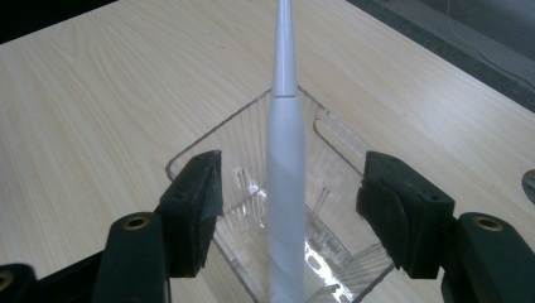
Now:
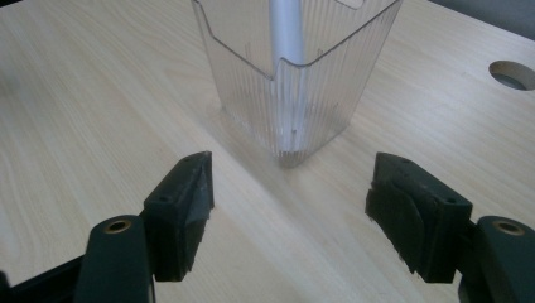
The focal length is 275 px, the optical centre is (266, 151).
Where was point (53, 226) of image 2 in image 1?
out of view
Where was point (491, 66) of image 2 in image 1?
[524, 174]
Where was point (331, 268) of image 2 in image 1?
out of view
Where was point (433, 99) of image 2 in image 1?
hidden
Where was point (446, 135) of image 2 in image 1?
hidden
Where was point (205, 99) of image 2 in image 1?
hidden
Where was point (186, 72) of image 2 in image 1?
hidden
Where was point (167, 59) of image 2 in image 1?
[155, 148]
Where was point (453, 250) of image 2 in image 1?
on the gripper
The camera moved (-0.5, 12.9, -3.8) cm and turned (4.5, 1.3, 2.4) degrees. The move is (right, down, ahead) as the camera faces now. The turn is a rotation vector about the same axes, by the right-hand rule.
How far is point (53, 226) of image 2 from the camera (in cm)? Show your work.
In image 1: out of view, so can't triangulate
Depth by eye ≈ 19.9 cm
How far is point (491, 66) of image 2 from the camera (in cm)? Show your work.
In image 1: (524, 174)
Lens distortion: small
With the camera's turn undone = (524, 174) rotated by (-4.5, -1.3, -2.4) degrees = (516, 185)
Shift in y = 185 - 66 = 119 px
Pixels from centre = 185 - 151 = 34 px
Depth = (focal length * move down - pixels from centre * move ahead) / shift = (275 * 12.9 - 34 * (-3.8)) / 119 = (3547.5 - (-129.2)) / 119 = 3676.7 / 119 = 30.9 cm
